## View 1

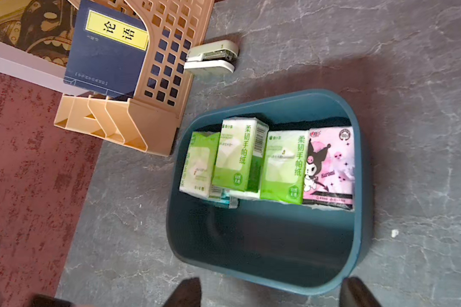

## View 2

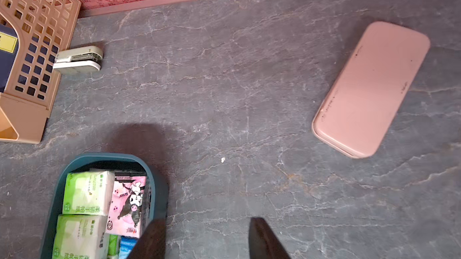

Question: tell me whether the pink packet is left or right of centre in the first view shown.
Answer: Right

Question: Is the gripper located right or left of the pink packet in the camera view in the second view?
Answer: Right

